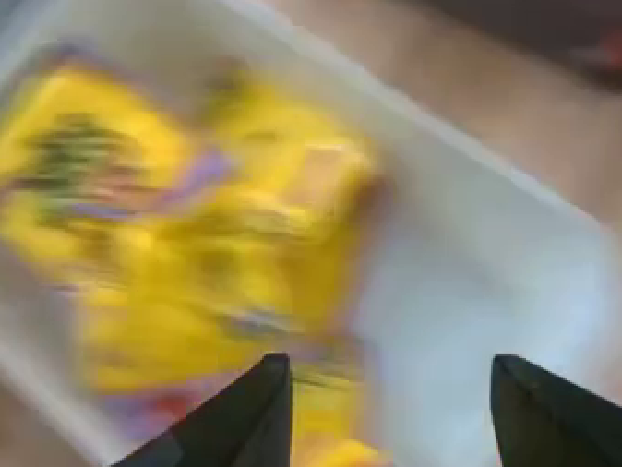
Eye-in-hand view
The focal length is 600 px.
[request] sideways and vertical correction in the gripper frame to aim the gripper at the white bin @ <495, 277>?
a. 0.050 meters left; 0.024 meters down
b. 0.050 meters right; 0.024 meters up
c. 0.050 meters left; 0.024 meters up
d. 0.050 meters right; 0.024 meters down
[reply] d
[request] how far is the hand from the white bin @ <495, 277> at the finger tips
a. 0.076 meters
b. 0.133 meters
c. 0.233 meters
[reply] b
